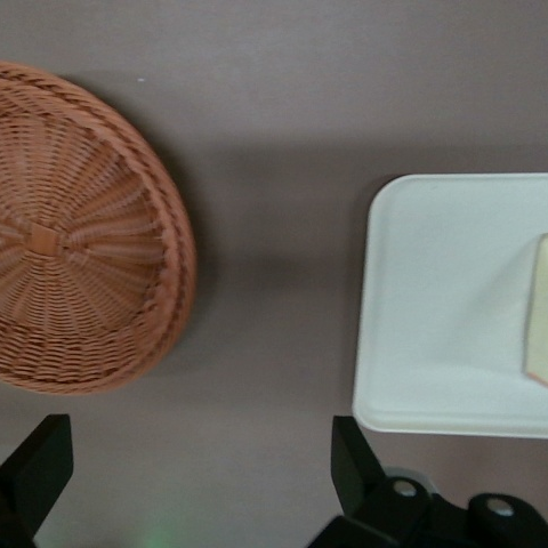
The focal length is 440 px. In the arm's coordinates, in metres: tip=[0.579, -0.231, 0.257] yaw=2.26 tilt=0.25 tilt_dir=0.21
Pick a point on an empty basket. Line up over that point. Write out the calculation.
Empty basket: at (30, 228)
Where the gripper would land: (255, 231)
Error right in the image ≈ -0.206 m
Error up in the image ≈ 0.001 m
Image right, in the arm's axes = (cos(yaw), sin(yaw)) = (cos(2.26), sin(2.26)) = (-0.636, 0.772)
Image up, in the arm's axes = (-sin(yaw), cos(yaw)) = (-0.772, -0.636)
Move = error right × image right + error up × image up = -0.206 × (-0.636, 0.772) + 0.001 × (-0.772, -0.636) = (0.130, -0.160) m
Target = tip + move = (0.579, -0.231) + (0.130, -0.160) = (0.709, -0.391) m
Distance to move = √(0.130² + (-0.160)²) = 0.206 m
Lined up before moving (within 0.02 m)? 0.206 ≥ 0.02, so no
